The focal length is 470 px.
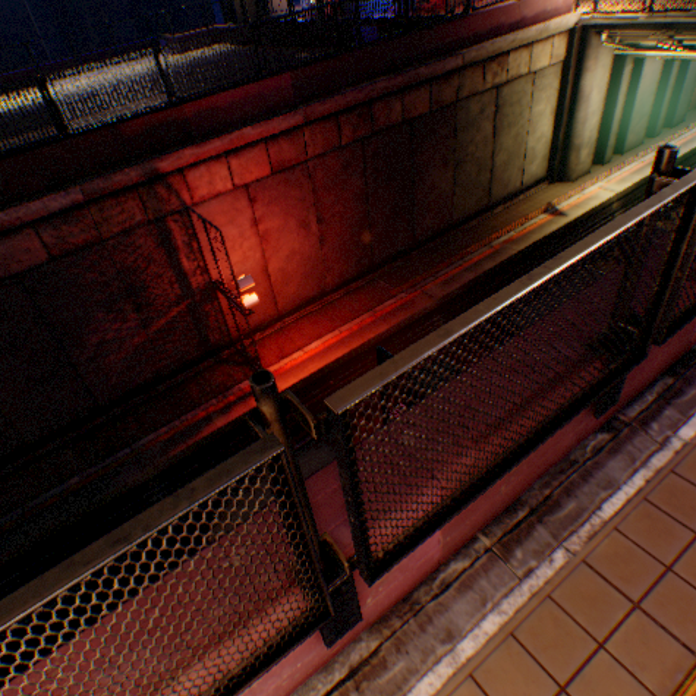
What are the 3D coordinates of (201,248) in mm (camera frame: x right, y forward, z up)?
(-4037, 12346, 2752)

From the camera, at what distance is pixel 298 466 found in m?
1.78

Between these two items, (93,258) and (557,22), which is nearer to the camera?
(93,258)

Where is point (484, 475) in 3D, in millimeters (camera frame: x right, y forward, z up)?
(673, 2499, -631)

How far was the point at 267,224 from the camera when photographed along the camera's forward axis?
13.3m

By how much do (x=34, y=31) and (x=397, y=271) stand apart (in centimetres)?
3472

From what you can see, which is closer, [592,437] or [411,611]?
[411,611]

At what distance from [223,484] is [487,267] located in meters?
16.5

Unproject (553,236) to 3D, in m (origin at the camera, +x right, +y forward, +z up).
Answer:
(7.63, 18.22, 4.27)

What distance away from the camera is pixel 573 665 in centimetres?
289

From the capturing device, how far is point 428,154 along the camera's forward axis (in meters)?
15.9

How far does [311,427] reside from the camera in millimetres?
1526

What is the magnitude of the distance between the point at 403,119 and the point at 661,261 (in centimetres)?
1370

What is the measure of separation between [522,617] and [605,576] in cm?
61

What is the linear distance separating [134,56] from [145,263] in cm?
475

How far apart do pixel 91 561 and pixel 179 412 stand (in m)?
12.6

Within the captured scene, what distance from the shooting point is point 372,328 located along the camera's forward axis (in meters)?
14.8

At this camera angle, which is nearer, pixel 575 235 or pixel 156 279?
pixel 156 279

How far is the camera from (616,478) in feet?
12.1

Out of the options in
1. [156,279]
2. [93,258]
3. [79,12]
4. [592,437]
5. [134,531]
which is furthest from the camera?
[79,12]

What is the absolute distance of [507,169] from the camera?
18.9 meters

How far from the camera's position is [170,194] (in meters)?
11.1

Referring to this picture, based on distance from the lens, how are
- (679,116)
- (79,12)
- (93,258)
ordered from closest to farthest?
(93,258), (679,116), (79,12)
